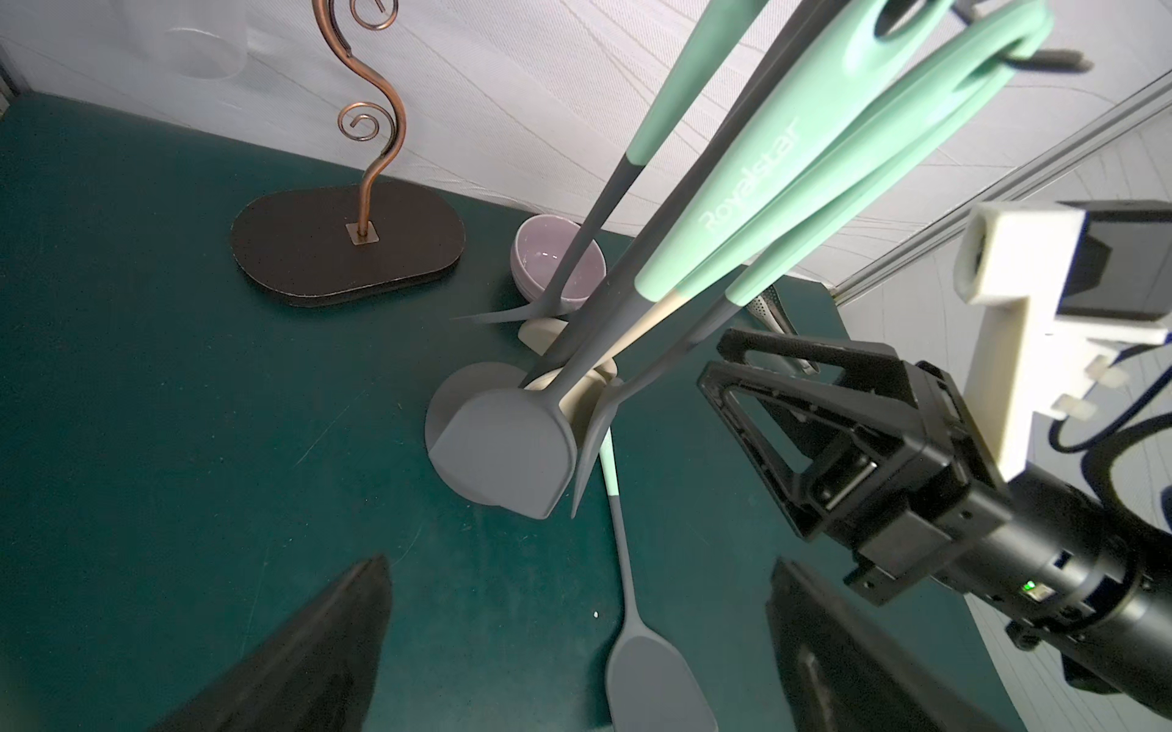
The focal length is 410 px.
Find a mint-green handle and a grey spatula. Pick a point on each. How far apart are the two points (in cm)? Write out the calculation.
Mint-green handle: at (848, 64), depth ~ 9.0 cm
Grey spatula: at (657, 699), depth ~ 35.5 cm
Offset across the image ~ 34.0 cm
Depth offset = 35.5 - 9.0 = 26.5 cm
Total distance = sqrt(offset across the image**2 + depth offset**2) = sqrt(34.0**2 + 26.5**2) = 43.1 cm
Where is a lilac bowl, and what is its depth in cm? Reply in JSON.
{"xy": [543, 237], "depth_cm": 49.5}
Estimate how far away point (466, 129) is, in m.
0.466
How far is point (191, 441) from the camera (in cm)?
31.3
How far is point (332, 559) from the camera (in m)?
0.320
